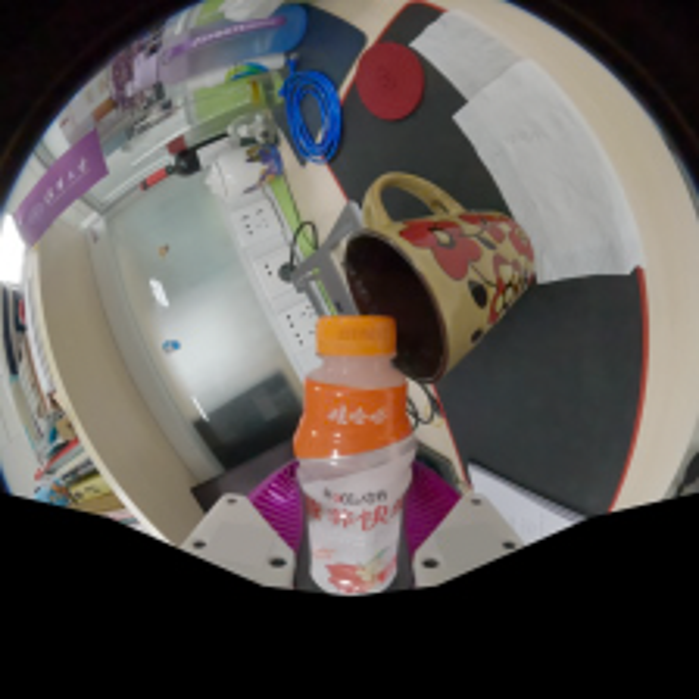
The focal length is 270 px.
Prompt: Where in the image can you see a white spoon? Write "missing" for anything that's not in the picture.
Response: missing

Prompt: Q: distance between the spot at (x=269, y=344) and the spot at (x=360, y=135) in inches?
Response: 16.4

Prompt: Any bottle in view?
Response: Yes

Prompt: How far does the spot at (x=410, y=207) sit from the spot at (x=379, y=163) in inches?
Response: 2.2

